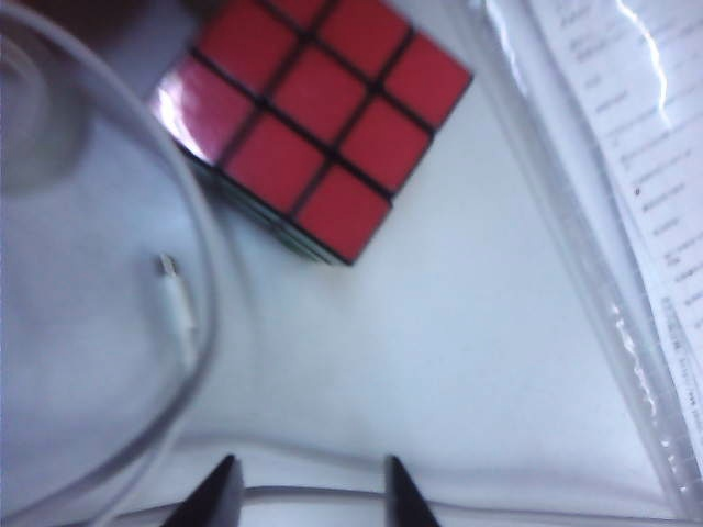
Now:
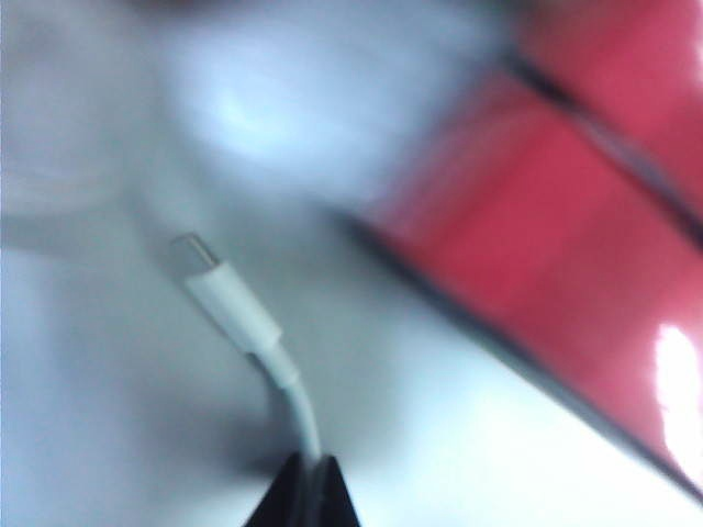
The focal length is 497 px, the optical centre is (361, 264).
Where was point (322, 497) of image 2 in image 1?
on the gripper
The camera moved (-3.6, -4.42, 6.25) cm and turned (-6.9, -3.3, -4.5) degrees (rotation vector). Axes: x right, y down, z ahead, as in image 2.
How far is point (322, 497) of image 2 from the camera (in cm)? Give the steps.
Same point in image 1: it moves with the camera, so can't triangulate
Estimated depth ≈ 8.2 cm
